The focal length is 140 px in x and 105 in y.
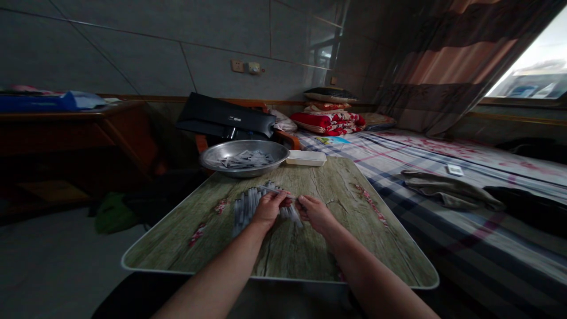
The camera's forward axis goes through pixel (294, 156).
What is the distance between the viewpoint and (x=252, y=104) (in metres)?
1.247

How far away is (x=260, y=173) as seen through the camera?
0.591 metres

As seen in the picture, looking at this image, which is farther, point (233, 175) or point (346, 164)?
point (346, 164)

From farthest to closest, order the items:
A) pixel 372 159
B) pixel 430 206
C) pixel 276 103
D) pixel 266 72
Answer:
1. pixel 276 103
2. pixel 266 72
3. pixel 372 159
4. pixel 430 206

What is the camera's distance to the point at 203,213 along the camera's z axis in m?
0.402

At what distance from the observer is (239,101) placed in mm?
1186

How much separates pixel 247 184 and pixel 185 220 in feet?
0.698

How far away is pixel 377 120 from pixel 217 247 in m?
2.040

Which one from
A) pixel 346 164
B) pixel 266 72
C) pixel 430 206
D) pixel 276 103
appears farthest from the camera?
pixel 276 103

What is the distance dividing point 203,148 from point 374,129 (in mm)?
1781

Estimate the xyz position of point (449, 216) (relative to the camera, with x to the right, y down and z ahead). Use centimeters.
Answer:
(55.9, 28.7, 49.7)

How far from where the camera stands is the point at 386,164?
831mm

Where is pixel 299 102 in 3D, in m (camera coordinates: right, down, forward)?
(0.044, -0.828, 1.571)

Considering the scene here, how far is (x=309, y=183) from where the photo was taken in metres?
0.565

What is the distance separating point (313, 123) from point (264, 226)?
115.0 cm

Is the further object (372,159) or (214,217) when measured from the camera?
(372,159)

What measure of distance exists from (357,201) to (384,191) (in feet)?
0.780

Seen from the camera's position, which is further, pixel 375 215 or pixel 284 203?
pixel 375 215

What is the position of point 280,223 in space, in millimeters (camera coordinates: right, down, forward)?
(-40, 247, 385)

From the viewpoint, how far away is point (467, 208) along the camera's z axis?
51.0cm

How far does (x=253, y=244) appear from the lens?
0.285m

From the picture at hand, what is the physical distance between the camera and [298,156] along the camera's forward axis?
2.604 feet

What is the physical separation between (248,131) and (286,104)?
26.88 inches
